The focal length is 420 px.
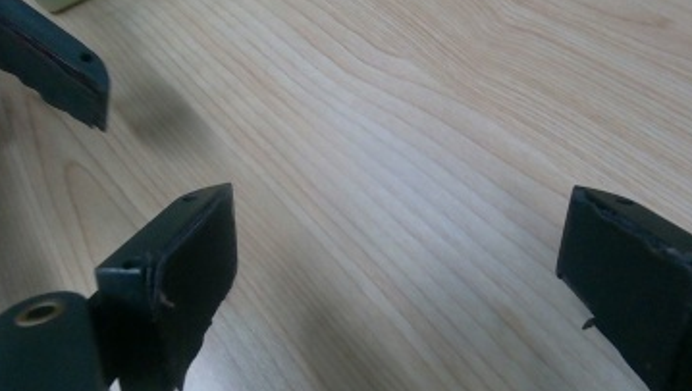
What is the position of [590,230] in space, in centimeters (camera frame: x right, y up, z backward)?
(5.0, -0.7, -8.3)

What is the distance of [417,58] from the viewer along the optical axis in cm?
17.6

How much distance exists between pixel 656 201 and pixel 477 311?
0.07 meters

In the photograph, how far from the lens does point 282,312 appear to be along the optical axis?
5.04 inches

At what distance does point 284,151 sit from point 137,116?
0.215 ft

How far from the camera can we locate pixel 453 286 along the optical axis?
12.7 centimetres

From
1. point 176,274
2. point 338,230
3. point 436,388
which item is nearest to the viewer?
point 176,274

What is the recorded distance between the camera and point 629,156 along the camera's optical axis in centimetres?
14.4

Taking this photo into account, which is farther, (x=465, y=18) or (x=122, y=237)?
(x=465, y=18)

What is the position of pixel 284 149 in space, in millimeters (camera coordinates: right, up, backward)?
(-23, 17, -158)

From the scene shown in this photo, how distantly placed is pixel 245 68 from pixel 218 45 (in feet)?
0.07

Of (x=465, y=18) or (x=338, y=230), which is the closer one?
(x=338, y=230)

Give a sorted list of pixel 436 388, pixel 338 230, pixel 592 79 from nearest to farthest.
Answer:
pixel 436 388 < pixel 338 230 < pixel 592 79

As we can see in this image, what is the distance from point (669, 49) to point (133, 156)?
21.9 cm

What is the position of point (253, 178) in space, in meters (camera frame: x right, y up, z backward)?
(-0.034, 0.006, -0.153)

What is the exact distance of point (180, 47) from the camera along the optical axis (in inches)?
7.51

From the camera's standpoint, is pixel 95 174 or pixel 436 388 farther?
pixel 95 174

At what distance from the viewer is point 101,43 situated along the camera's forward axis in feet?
0.64

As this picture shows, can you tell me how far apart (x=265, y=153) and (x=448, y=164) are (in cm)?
6.8

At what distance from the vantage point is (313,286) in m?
0.13

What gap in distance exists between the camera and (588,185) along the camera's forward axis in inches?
5.50

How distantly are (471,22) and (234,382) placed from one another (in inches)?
6.69

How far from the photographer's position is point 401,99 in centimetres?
16.5
